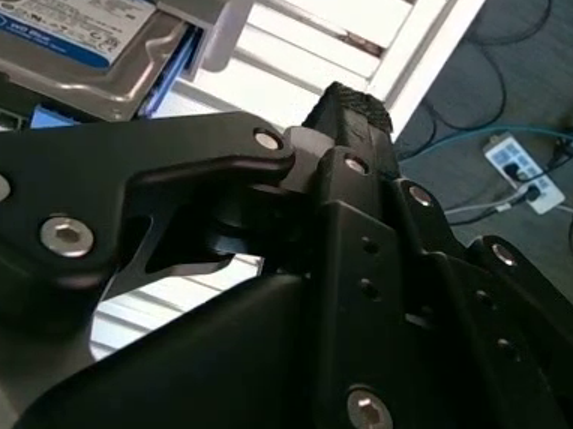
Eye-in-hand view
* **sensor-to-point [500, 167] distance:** 136.1 cm
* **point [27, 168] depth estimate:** 8.2 cm
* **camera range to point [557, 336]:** 10.6 cm
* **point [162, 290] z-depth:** 51.0 cm
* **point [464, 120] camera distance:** 131.4 cm
